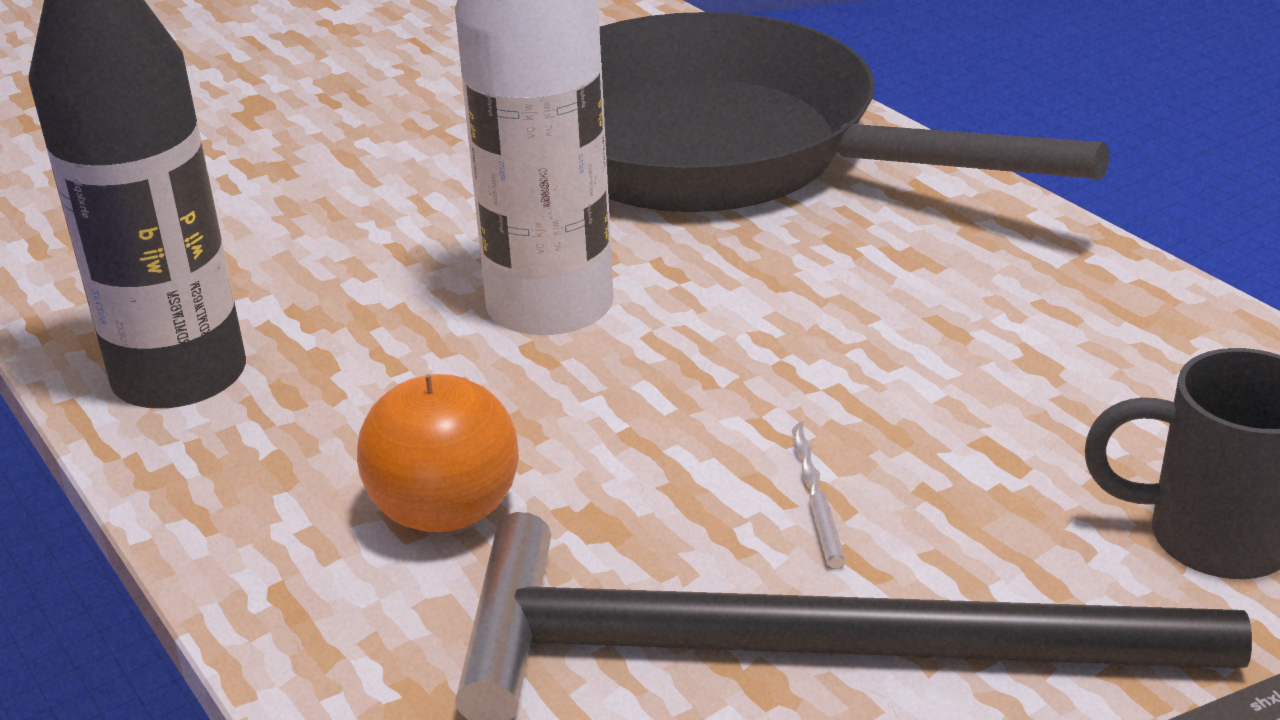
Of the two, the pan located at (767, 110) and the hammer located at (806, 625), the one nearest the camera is the hammer.
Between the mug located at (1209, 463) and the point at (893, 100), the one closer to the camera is the mug located at (1209, 463).
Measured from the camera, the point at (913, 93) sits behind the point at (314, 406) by 240.4 cm.
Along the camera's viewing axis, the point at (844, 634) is 72.0 cm out.
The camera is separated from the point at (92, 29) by 79.6 cm.
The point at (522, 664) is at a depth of 71.5 cm.
